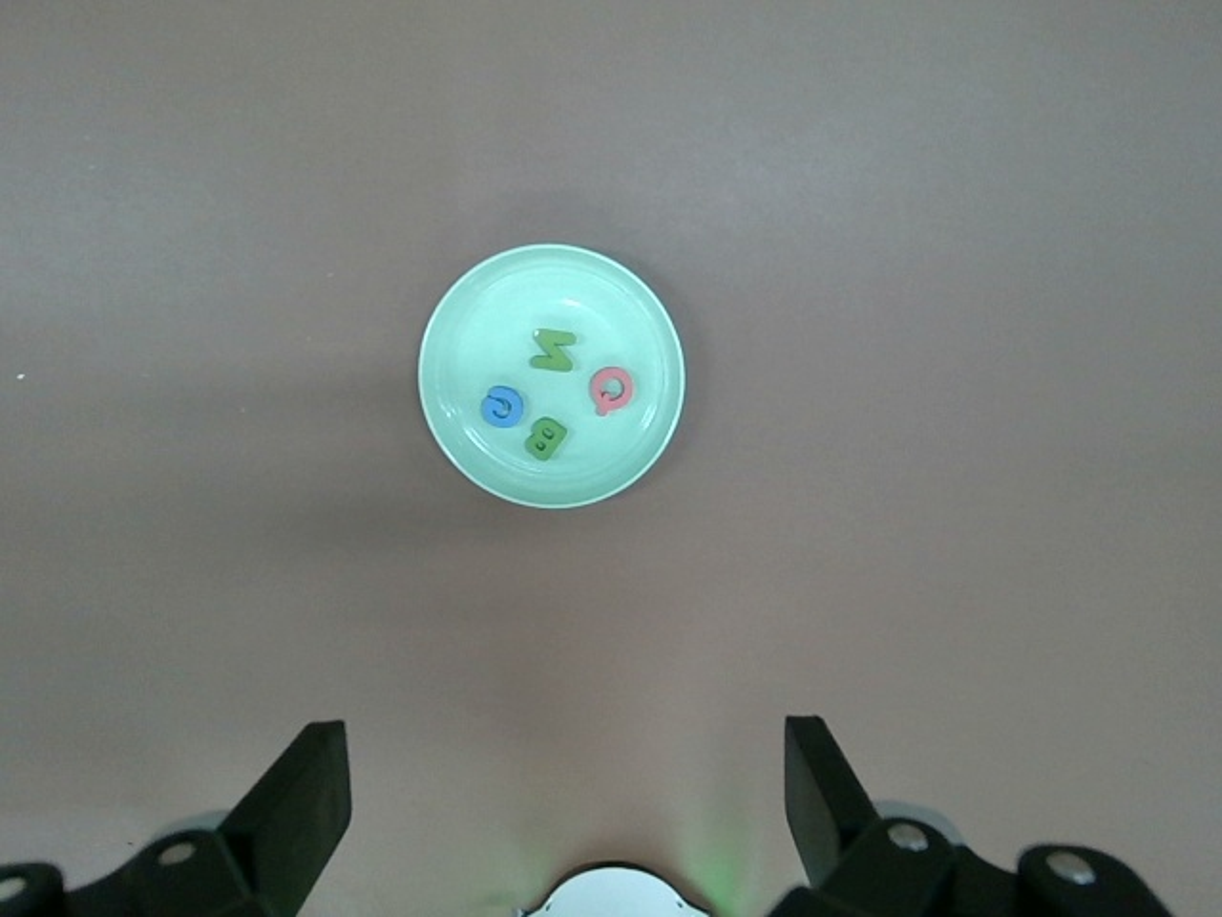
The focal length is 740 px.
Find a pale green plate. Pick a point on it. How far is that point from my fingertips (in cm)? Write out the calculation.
Where the fingertips would meet: at (566, 730), depth ≈ 16.4 cm
Pale green plate: at (459, 411), depth ≈ 57.6 cm
Forward = object depth - fingertip depth = 57.6 - 16.4 = 41.2 cm
Right of the fingertips ≈ -11.1 cm
Down from the fingertips ≈ -9.9 cm
Distance = √(forward² + right² + down²) = √(41.2² + (-11.1)² + (-9.9)²) = 43.8 cm
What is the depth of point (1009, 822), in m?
0.674
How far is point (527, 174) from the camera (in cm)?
53.8
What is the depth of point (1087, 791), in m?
0.665
